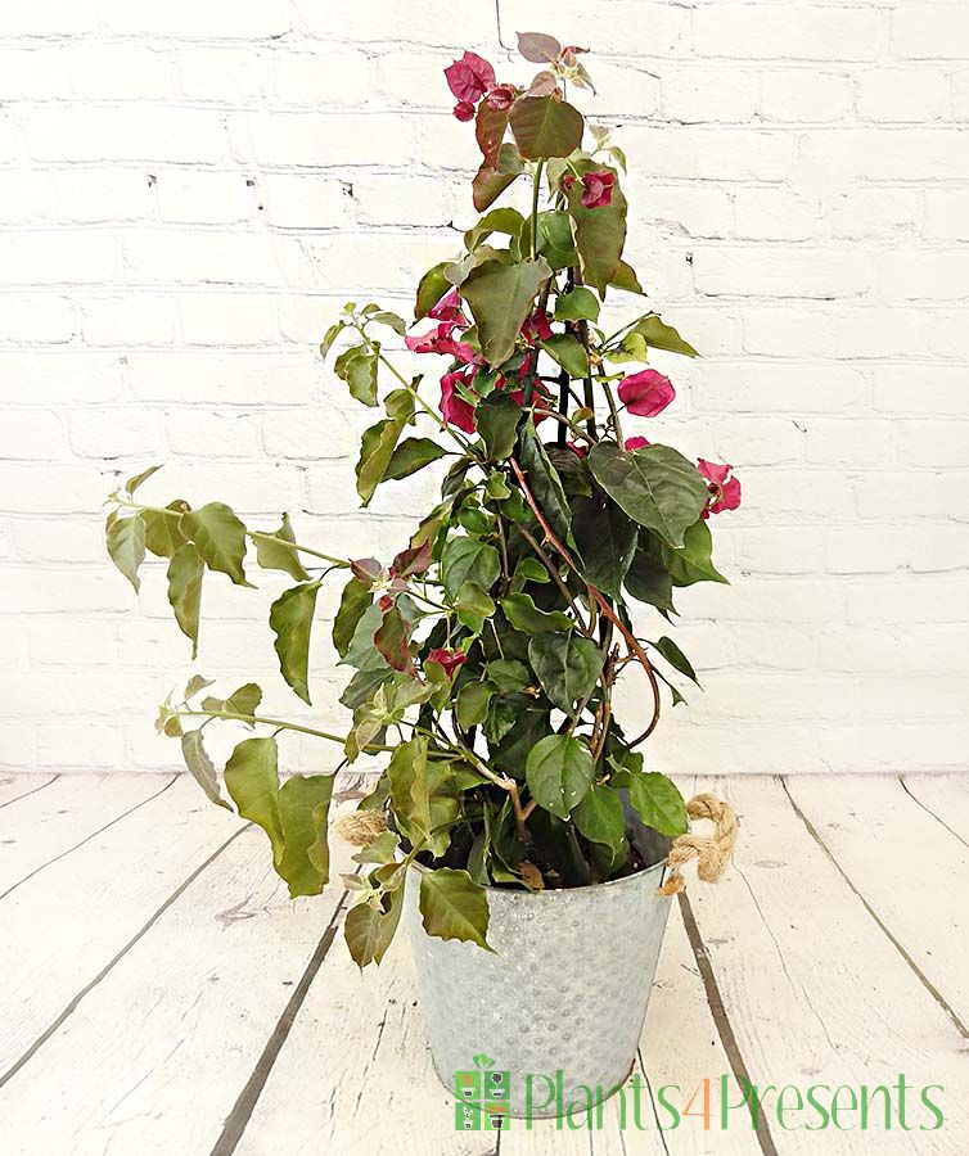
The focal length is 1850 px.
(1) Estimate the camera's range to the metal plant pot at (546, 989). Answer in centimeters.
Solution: ~112.4 cm
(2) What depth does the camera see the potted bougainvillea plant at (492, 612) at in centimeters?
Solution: ~107.4 cm
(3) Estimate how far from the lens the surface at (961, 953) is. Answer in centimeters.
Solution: ~138.2 cm
